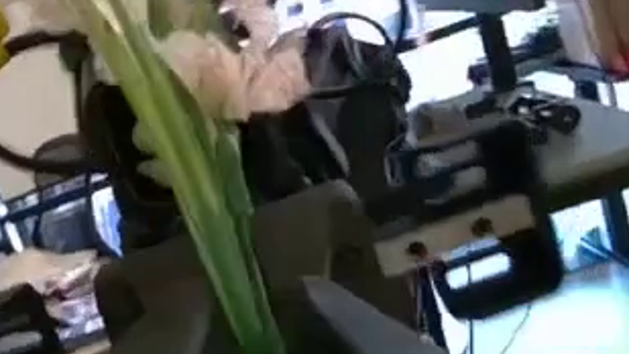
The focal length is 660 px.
The distance from the camera to the point at x=528, y=352 exceeds that to the point at x=438, y=161 by 2.06 m.
From the camera's viewpoint, the farther of the point at x=35, y=194 and the point at x=469, y=298 is the point at x=35, y=194.
Looking at the point at x=13, y=110 and the point at x=597, y=135, the camera sits closer to the point at x=597, y=135.
The point at x=60, y=94 sits 2.76 m from the camera.
The distance from the point at x=438, y=161 to the point at x=469, y=298 is 0.04 m.
